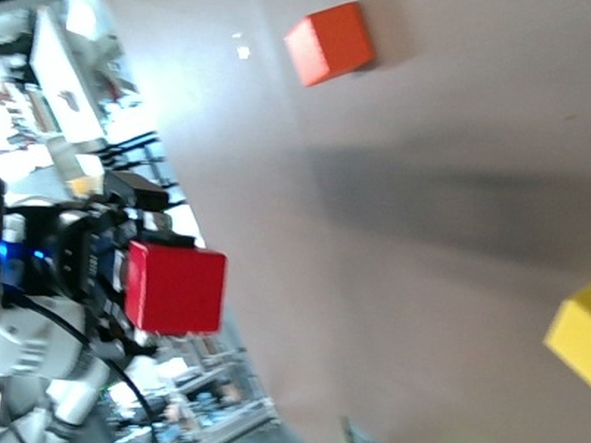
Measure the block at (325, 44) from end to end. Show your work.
Real size ≈ 6.9 cm
Endpoints: (292, 56), (367, 31)
Size in the image = sqrt((367 - 292)^2 + (56 - 31)^2) = 79 px
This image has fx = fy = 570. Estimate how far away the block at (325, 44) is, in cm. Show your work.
Distance from the camera = focal length * real size / size in the image = 570 * 6.9 / 79 = 49.8 cm
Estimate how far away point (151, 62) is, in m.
1.076
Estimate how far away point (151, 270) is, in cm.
32.1
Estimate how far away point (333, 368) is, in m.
0.938
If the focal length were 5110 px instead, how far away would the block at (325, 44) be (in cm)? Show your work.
Distance from the camera = focal length * real size / size in the image = 5110 * 6.9 / 79 = 446.3 cm
